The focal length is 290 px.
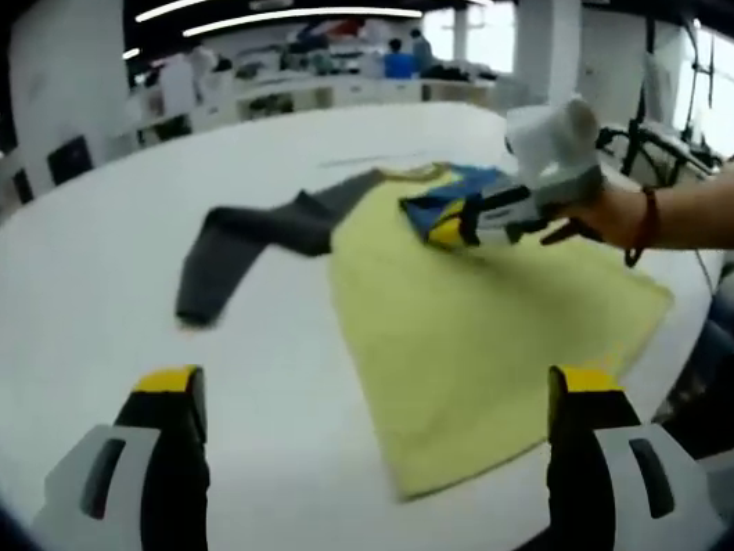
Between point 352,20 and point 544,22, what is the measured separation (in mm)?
3958

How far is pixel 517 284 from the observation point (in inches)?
10.40

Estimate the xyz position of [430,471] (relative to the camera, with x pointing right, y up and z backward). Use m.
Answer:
(0.037, -0.121, -0.148)

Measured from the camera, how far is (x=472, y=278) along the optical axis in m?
0.27

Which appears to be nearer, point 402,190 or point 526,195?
point 526,195

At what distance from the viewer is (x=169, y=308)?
250mm

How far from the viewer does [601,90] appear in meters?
2.67

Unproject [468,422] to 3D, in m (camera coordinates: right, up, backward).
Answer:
(0.066, -0.100, -0.170)

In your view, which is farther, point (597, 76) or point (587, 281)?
point (597, 76)

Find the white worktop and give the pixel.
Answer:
(86,280)

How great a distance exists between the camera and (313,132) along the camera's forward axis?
700 millimetres

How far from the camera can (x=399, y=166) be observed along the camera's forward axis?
0.49 m

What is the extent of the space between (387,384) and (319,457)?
7.1 cm

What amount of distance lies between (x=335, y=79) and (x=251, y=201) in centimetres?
243.8

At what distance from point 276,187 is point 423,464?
0.43m

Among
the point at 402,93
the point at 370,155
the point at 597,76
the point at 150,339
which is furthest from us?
the point at 597,76

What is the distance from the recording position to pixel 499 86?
2000mm

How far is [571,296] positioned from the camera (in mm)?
244
